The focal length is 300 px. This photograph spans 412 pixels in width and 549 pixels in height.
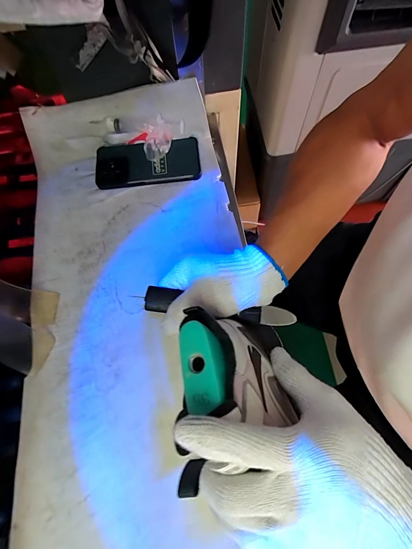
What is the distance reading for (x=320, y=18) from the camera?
1.574ft

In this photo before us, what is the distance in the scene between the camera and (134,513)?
319 millimetres

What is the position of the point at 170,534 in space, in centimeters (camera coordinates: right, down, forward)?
(-3.5, 25.0, 31.1)

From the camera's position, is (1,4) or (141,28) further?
(141,28)

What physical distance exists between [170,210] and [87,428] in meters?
0.30

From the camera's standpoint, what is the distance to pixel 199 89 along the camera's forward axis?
43.8 cm

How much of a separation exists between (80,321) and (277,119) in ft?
2.06

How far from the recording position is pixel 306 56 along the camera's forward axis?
54.2cm

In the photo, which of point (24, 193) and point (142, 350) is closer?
point (142, 350)

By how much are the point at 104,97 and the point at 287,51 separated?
373mm

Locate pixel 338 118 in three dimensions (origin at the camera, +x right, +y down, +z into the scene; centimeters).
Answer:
(15.7, -18.6, 33.9)

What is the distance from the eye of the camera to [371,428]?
0.25 meters

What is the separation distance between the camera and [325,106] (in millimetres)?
649

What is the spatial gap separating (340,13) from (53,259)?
1.993 ft

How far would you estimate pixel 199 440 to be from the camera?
19.9 cm

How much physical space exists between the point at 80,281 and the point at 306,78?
1.934 ft

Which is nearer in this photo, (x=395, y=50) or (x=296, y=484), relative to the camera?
(x=296, y=484)

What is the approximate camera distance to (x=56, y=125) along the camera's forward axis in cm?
47.2

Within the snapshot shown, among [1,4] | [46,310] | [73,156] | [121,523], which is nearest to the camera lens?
[1,4]

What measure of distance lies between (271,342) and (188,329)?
0.12m

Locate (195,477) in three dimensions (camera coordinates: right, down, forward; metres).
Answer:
(-0.007, 0.128, 0.202)

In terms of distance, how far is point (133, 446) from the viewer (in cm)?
34.1

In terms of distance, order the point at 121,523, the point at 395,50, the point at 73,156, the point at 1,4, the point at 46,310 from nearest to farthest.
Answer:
the point at 1,4 < the point at 121,523 < the point at 46,310 < the point at 73,156 < the point at 395,50
